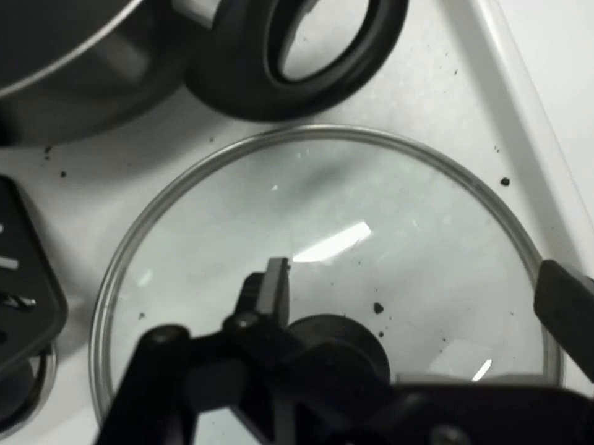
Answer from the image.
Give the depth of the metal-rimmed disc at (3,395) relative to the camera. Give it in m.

Approx. 0.263 m.

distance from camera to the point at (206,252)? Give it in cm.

Approx. 25.8 cm.

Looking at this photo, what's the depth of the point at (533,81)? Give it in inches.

Approx. 10.0 in.

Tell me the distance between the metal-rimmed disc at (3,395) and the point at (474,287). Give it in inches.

Approx. 10.6 in.

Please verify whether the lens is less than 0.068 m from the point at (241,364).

Nope.

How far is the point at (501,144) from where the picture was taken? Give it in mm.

Approx. 246 mm.

